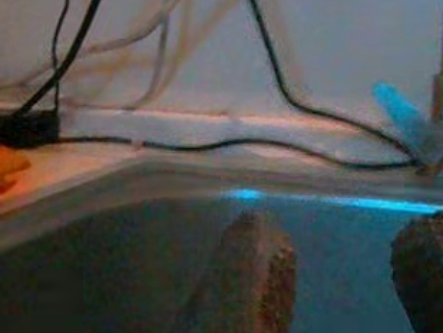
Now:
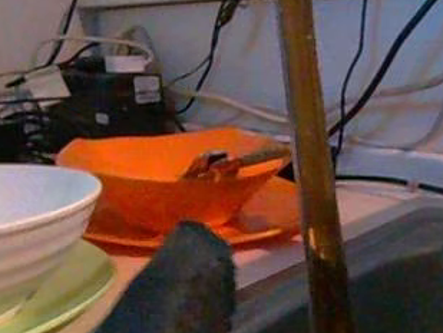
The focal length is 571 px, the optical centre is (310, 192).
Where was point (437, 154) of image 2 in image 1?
[160, 112]
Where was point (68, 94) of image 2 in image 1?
out of view
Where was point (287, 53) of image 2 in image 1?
moved
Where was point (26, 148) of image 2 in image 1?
out of view
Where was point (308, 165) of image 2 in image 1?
moved
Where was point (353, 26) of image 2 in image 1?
out of view
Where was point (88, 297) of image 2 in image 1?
out of view
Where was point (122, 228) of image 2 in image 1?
out of view
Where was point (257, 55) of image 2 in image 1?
out of view
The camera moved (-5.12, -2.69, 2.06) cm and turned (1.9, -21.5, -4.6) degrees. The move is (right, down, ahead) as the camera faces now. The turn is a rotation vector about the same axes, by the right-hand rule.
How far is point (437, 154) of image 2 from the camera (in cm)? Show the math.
Same point in image 1: (160, 112)
Lens distortion: small
With the camera's turn undone = (160, 112) rotated by (-1.9, 21.5, 4.6) degrees = (384, 130)
Parallax in x = 384 - 437 = -53 px
Pixels from centre = 384 - 310 = 74 px
Depth = (focal length * move right - pixels from centre * move ahead) / parallax = (571 * (-5.12) - 74 * 2.06) / (-53) = (-2923.52 - 152.44) / (-53) = -3075.96 / (-53) = 58.0 cm
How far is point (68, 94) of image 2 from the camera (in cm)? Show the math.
Same point in image 1: out of view, so can't triangulate
Estimated depth: about 74.1 cm
